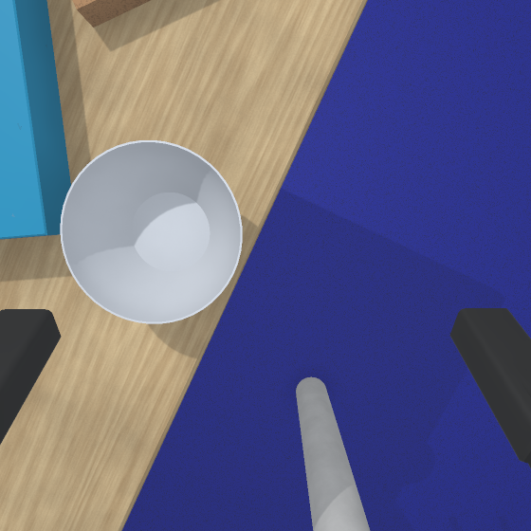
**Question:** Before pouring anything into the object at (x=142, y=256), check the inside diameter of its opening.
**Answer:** 9.0 cm

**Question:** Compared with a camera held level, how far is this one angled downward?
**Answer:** 84°

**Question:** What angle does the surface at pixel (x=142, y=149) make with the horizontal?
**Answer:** 72°

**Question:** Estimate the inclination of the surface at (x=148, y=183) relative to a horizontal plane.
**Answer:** 53°

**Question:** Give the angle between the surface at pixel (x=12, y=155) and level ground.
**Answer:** 0°

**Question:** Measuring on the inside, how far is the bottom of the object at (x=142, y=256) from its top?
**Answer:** 3.8 cm

